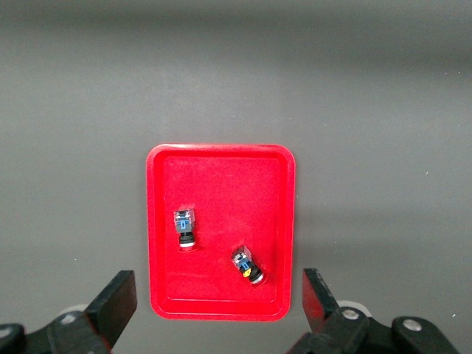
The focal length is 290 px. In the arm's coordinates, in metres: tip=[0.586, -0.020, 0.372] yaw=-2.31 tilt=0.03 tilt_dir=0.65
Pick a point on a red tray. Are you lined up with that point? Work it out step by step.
Red tray: pixel (222, 158)
Spot straight below the gripper: (239, 196)
Error right in the image ≈ -0.031 m
Error up in the image ≈ 0.072 m
Image right, in the arm's axes = (cos(yaw), sin(yaw)) = (cos(-2.31), sin(-2.31)) = (-0.674, -0.739)
Image up, in the arm's axes = (-sin(yaw), cos(yaw)) = (0.739, -0.674)
Move = error right × image right + error up × image up = -0.031 × (-0.674, -0.739) + 0.072 × (0.739, -0.674) = (0.074, -0.026) m
Target = tip + move = (0.586, -0.020) + (0.074, -0.026) = (0.660, -0.046) m
Length of the move = √(0.074² + (-0.026)²) = 0.078 m
Lined up (within 0.02 m)? 0.078 ≥ 0.02, so no
